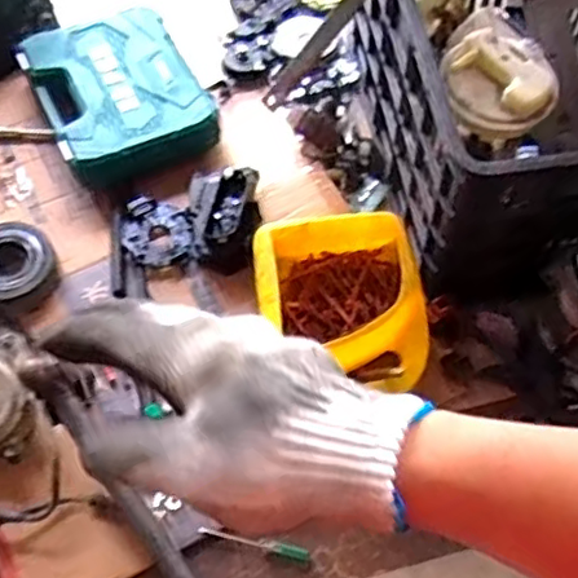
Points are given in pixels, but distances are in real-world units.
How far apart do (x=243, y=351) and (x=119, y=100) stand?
2.548 feet

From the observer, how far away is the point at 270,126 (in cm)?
104.2

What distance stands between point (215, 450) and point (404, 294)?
575mm

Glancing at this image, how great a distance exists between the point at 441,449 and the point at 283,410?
0.195 ft

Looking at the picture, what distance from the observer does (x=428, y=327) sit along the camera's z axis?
82.1 centimetres

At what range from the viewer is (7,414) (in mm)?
777

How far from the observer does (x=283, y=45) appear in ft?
3.563

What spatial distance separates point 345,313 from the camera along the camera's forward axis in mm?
850

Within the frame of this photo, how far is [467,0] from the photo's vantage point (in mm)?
1014

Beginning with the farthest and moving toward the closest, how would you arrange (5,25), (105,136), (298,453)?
(5,25) → (105,136) → (298,453)

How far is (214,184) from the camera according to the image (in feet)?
2.994

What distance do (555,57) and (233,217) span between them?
404 mm

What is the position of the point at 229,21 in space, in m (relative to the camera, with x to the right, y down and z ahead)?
(-0.086, -0.396, 1.133)

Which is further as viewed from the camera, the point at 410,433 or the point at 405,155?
the point at 405,155

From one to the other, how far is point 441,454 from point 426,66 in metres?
0.553

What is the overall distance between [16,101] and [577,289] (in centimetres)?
78.2

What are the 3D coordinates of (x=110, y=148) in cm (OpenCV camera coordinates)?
(-21.5, -17.0, 92.9)

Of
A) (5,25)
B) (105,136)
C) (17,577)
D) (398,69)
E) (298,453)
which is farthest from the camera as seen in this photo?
(5,25)

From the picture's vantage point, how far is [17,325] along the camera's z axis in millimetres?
894

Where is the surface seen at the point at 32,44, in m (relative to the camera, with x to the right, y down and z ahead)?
(-0.334, -0.319, 1.020)

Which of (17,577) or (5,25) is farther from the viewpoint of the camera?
(5,25)

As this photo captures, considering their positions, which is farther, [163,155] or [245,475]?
[163,155]

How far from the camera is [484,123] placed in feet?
2.432
